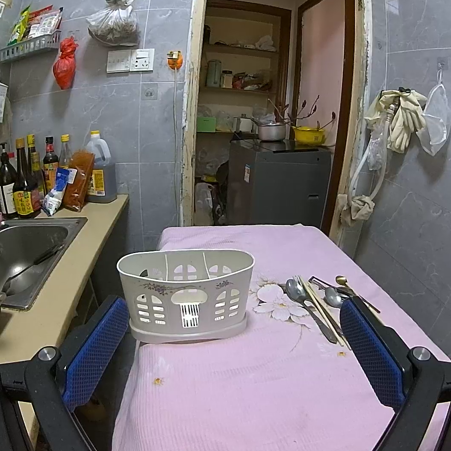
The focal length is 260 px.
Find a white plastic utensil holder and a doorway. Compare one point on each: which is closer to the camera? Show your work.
White plastic utensil holder: at (187, 296), depth ≈ 32.5 cm
Doorway: at (269, 97), depth ≈ 211.0 cm
Depths: 32.5 < 211.0
Closer: white plastic utensil holder
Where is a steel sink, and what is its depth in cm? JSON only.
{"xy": [21, 255], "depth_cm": 64.8}
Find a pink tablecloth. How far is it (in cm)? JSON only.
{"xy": [239, 396], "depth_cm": 28.3}
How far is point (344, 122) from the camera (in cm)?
106.2
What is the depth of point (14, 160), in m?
0.65
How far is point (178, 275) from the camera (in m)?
0.39
